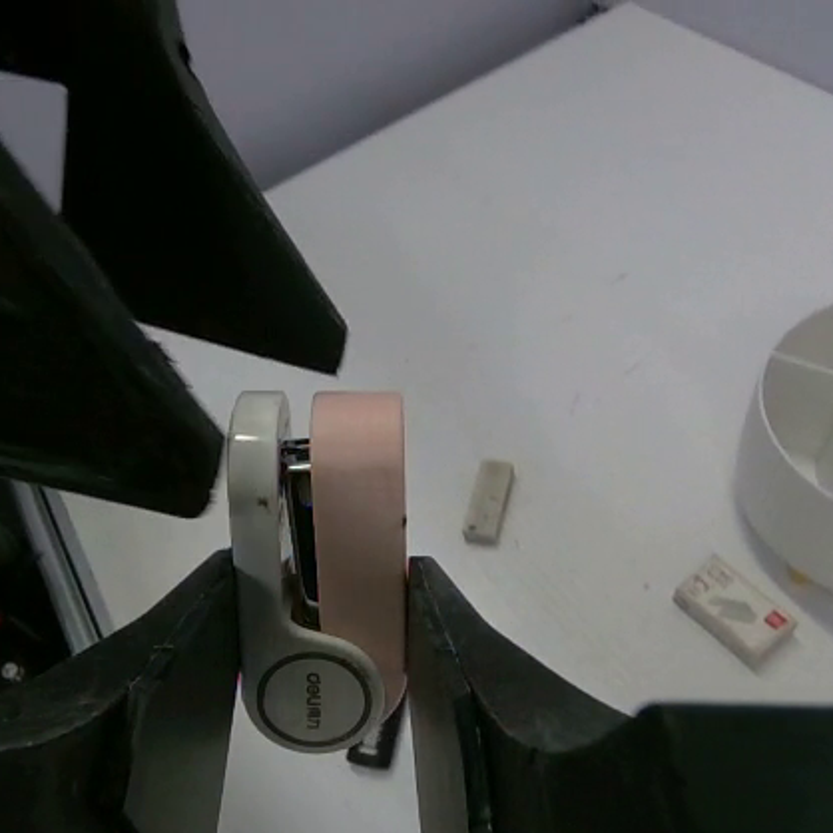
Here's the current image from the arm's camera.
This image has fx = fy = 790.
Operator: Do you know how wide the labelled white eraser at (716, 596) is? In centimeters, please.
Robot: About 3.4 cm.
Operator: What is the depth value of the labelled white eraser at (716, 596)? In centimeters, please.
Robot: 41.4 cm, roughly.
